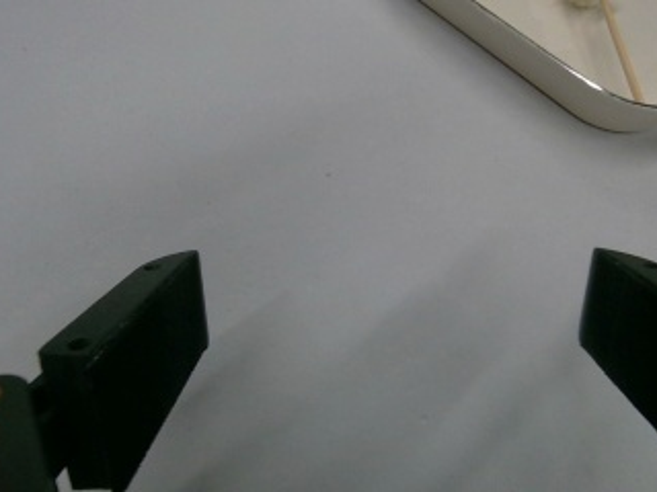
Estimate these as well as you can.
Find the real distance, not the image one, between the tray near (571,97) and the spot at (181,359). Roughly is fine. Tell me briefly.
Around 155 millimeters.
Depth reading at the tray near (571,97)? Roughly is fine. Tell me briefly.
Depth: 156 millimeters.
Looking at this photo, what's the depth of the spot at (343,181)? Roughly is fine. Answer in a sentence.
The spot at (343,181) sits about 146 millimeters away.
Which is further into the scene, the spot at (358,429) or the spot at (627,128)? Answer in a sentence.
That's the spot at (627,128).
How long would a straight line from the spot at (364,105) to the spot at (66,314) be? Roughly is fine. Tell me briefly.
Somewhere around 117 millimeters.
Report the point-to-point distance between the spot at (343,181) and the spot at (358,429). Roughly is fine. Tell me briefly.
Close to 76 millimeters.
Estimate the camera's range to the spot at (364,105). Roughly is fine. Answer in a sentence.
It's about 163 millimeters away.
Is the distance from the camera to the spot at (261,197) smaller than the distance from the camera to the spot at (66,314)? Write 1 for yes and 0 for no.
0
